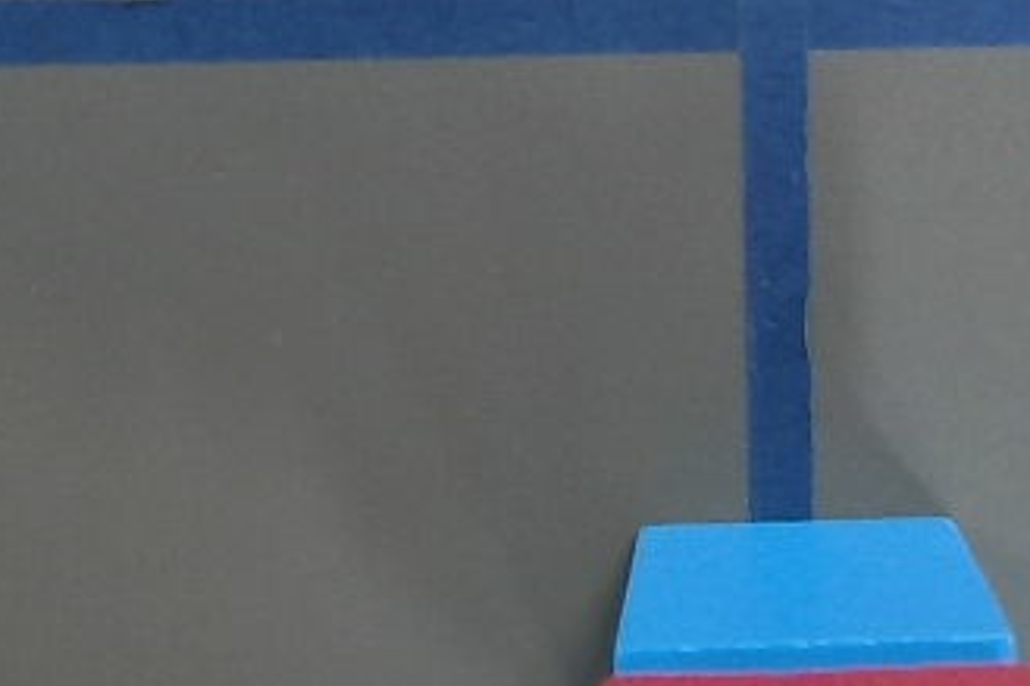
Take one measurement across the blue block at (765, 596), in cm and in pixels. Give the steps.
True span: about 4.8 cm
Endpoints: (628, 600), (992, 590)
Apparent span = sqrt((992 - 628)^2 + (600 - 590)^2) = 364 px
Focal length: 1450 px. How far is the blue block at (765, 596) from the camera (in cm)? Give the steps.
Depth = focal length * true span / apparent span = 1450 * 4.8 / 364 = 19.1 cm
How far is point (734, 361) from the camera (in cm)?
22.3
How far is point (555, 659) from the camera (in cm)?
22.7
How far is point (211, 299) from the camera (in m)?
0.222
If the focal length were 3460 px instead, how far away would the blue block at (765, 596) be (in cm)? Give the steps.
Depth = focal length * true span / apparent span = 3460 * 4.8 / 364 = 45.6 cm
